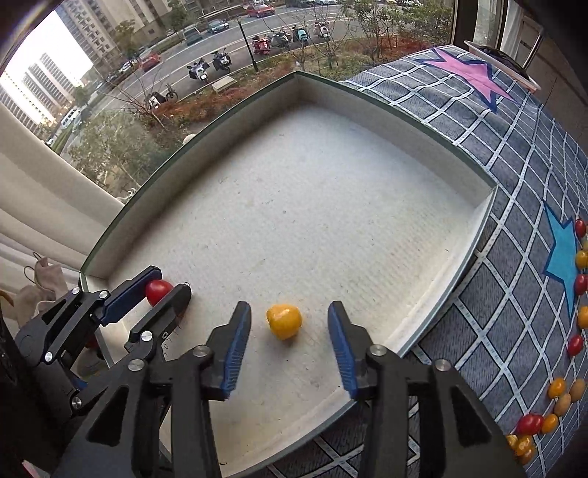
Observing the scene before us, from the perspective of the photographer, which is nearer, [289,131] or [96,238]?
[289,131]

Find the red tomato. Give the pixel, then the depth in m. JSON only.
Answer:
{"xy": [158, 291], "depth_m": 0.132}

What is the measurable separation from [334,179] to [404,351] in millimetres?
125

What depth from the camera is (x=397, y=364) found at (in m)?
0.068

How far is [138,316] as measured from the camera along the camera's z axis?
15.4 cm

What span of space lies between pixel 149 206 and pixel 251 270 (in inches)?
4.51

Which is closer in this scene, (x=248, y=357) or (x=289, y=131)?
(x=248, y=357)

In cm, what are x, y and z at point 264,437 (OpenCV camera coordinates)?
(-1.6, 12.1, 11.1)

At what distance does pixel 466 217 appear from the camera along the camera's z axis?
0.434 feet

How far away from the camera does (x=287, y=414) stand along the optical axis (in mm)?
115

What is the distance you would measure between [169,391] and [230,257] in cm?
10.1

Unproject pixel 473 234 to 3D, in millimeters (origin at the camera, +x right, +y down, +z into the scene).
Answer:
(117, -11, 107)

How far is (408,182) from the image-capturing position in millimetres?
150

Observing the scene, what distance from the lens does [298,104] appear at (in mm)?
197

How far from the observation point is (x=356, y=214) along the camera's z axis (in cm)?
14.8

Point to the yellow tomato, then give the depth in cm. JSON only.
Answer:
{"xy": [284, 321], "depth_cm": 12.2}

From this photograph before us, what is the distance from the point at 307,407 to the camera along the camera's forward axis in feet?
0.375

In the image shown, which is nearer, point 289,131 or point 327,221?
point 327,221
